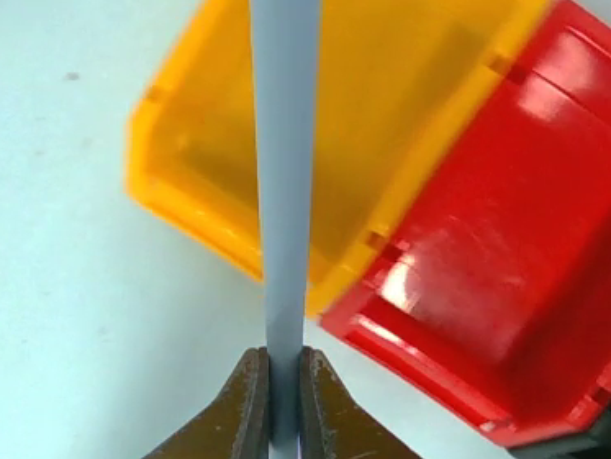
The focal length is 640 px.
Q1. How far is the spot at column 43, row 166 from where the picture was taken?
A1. Maybe 36.7 cm.

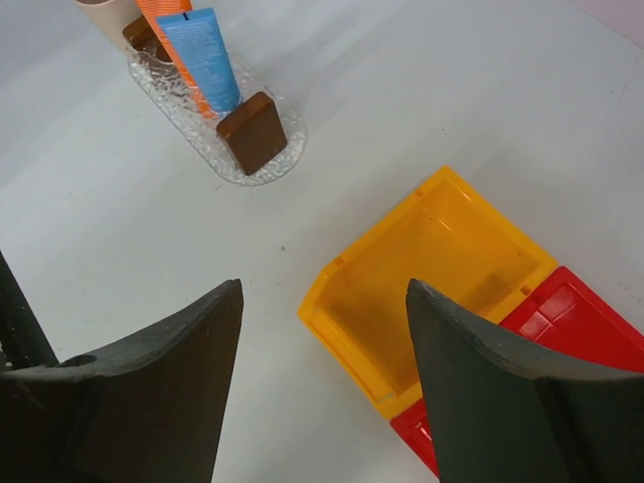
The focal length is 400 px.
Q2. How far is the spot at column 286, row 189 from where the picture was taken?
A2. Maybe 42.9 cm.

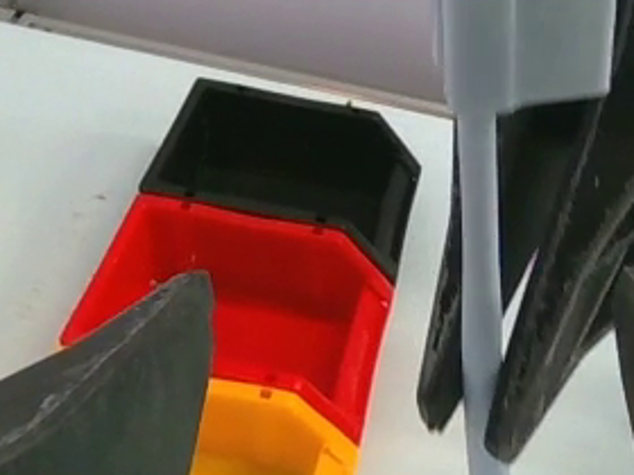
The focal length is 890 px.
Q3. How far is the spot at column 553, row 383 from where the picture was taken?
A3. Maybe 17.2 cm.

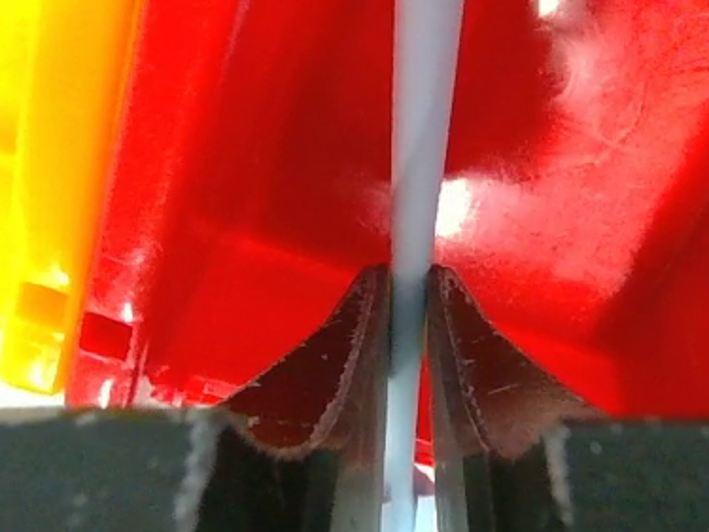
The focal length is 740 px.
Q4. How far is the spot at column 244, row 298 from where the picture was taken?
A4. Maybe 16.7 cm.

